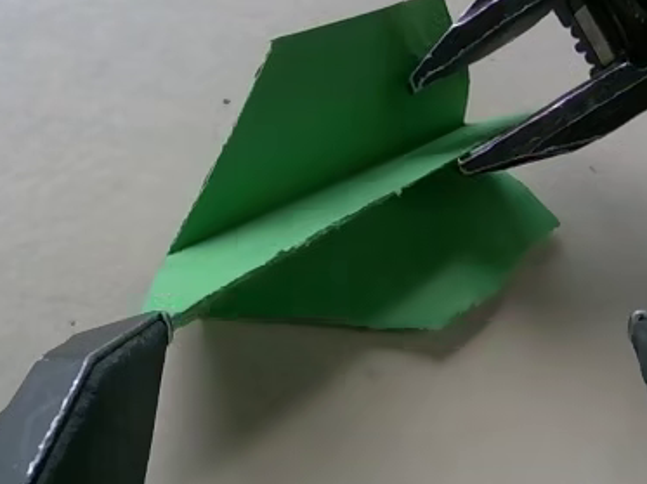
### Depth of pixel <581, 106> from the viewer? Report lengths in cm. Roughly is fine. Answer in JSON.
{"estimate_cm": 19}

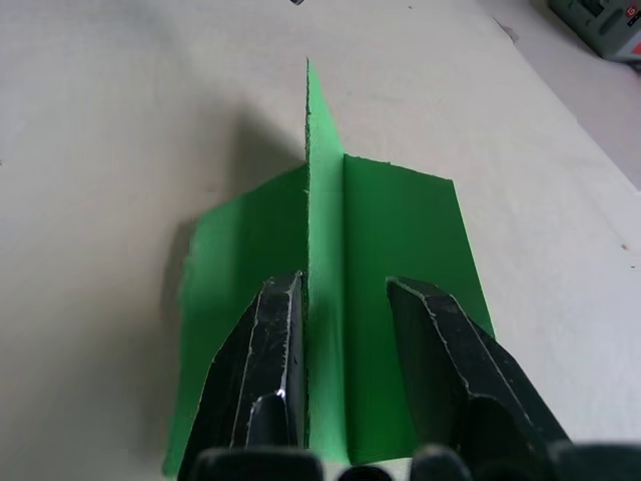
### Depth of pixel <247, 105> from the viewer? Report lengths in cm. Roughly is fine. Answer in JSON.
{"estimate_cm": 19}

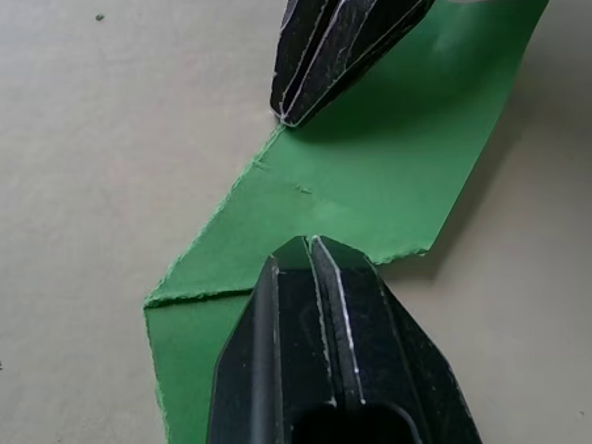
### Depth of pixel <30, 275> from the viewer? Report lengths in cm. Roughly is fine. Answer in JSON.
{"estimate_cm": 10}

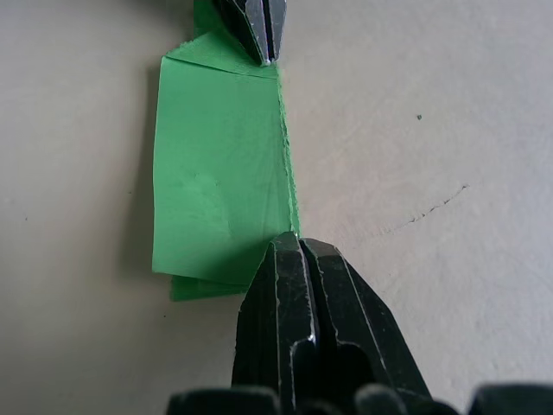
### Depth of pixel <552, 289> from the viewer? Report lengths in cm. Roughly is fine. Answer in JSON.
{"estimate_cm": 12}

